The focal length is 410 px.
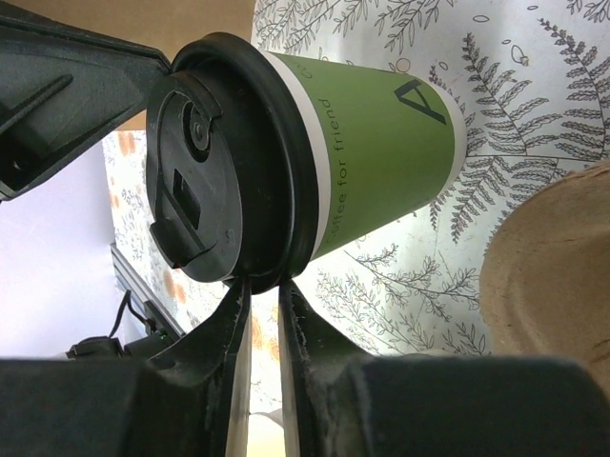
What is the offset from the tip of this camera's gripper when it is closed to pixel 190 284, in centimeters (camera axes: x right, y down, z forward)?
(-12.9, 4.9, 35.1)

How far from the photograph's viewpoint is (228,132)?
0.376 feet

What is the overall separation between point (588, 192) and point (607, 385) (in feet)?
0.20

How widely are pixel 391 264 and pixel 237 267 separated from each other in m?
0.13

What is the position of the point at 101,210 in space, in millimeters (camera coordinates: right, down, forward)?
(-385, -33, 748)

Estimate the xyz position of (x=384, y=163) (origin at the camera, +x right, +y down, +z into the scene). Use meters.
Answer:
(0.027, -0.023, 0.146)

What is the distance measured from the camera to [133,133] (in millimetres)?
540

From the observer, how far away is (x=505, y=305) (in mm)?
123

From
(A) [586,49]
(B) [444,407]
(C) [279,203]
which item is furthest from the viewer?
(A) [586,49]

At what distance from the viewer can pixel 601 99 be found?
0.15 metres

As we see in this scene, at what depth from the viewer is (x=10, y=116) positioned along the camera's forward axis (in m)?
0.14

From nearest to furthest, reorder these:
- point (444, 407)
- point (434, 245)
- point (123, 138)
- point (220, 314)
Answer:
point (444, 407) → point (220, 314) → point (434, 245) → point (123, 138)

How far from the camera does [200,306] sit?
19.32 inches

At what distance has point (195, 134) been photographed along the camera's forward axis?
12.7 centimetres

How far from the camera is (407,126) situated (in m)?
0.16

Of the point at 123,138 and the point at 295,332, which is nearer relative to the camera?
the point at 295,332

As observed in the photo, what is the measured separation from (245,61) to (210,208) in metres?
0.05

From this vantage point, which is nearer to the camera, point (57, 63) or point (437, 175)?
point (57, 63)

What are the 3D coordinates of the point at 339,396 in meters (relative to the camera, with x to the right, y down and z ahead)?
(0.003, 0.017, 0.041)

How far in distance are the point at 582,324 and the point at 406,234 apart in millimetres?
112

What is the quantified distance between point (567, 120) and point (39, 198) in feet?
2.46

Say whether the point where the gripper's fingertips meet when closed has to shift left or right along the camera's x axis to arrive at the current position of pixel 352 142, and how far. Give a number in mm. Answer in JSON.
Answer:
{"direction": "right", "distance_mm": 28}

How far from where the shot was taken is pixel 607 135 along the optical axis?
0.15 m

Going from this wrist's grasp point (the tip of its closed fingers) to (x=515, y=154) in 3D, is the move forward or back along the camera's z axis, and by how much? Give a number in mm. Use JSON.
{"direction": "forward", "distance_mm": 29}

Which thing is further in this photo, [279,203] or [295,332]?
[279,203]

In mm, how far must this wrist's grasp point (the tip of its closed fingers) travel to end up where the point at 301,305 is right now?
40

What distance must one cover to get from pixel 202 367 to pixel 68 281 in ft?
2.68
